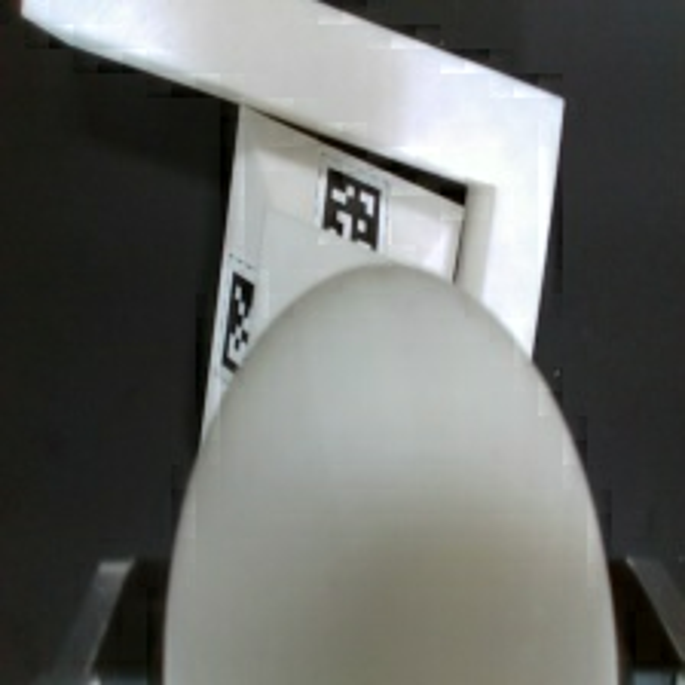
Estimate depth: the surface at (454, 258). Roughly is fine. 17 cm from the camera.
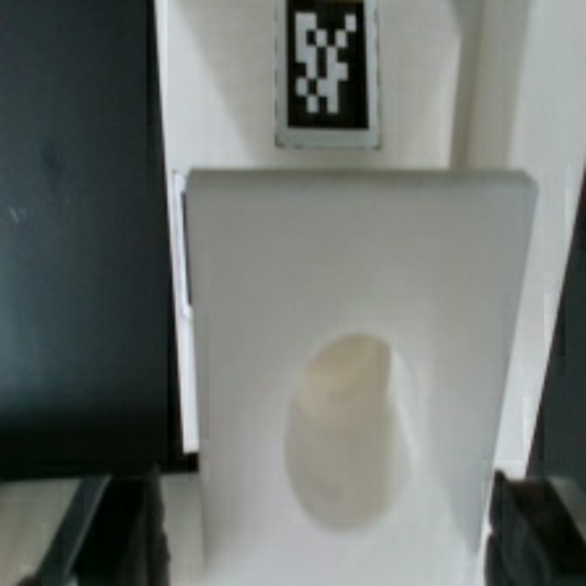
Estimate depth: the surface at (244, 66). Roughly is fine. 10 cm from the camera.
